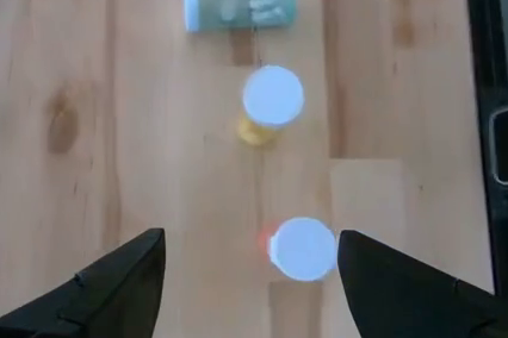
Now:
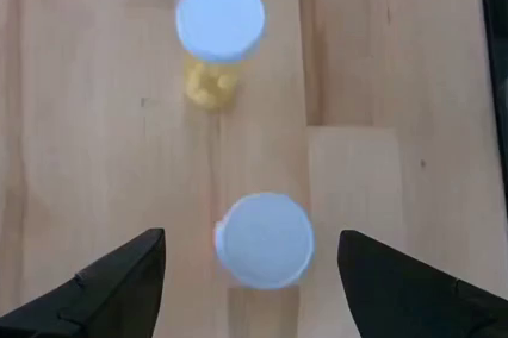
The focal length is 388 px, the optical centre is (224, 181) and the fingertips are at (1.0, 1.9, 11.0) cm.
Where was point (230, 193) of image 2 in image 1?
[272, 209]
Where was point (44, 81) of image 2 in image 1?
[132, 124]
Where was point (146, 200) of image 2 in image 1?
[207, 214]
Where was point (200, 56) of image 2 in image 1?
[259, 122]
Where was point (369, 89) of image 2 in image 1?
[378, 129]
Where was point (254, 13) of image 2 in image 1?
[296, 94]
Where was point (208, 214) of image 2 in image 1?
[255, 226]
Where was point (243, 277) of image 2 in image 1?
[287, 273]
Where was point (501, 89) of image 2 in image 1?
[486, 128]
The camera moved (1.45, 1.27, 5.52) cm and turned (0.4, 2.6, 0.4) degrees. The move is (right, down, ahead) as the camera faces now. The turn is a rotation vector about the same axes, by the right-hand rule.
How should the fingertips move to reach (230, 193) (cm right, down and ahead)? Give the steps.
Same point in image 1: (272, 209)
Lens distortion: small
Corrected for the turn = (272, 209) rotated by (-0.4, -2.6, -0.4) degrees = (254, 211)
Shift in x = 254 − 230 = 24 px
Pixels from centre = 254 − 224 = 30 px
Depth = (focal length × move right − pixels from centre × move ahead) ÷ shift = (388 × 1.45 − 30 × 5.52) ÷ 24 = (562.6 − 165.6) ÷ 24 = 397 ÷ 24 = 16.5 cm
Right of the camera = (x − centre x) × depth ÷ focal length = (230 − 224) × 16.5 ÷ 388 = 0.3 cm
Down from the camera = (y − centre y) × depth ÷ focal length = (193 − 181) × 16.5 ÷ 388 = 0.5 cm
Offset = (right, down, depth) − fingertips = (0.3, 0.5, 16.5) − (1.0, 1.9, 11.0) = (-0.7, -1.4, 5.5) cm
Between the fingers? no
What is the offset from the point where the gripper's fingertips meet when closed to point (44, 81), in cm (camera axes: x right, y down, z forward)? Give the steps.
Same point in image 1: (132, 124)
Lens distortion: small
Corrected for the turn = (132, 124) rotated by (-0.4, -2.6, -0.4) degrees = (113, 127)
Shift in x = 113 − 44 = 69 px
Pixels from centre = 113 − 224 = -111 px
Depth = (focal length × move right − pixels from centre × move ahead) ÷ shift = (388 × 1.45 − (-111) × 5.52) ÷ 69 = (562.6 − (-612.72)) ÷ 69 = 1175.32 ÷ 69 = 17.0 cm
Right of the camera = (x − centre x) × depth ÷ focal length = (44 − 224) × 17.0 ÷ 388 = -7.9 cm
Down from the camera = (y − centre y) × depth ÷ focal length = (81 − 181) × 17.0 ÷ 388 = -4.4 cm
Offset = (right, down, depth) − fingertips = (-7.9, -4.4, 17.0) − (1.0, 1.9, 11.0) = (-8.9, -6.3, 6.0) cm
Between the fingers? no
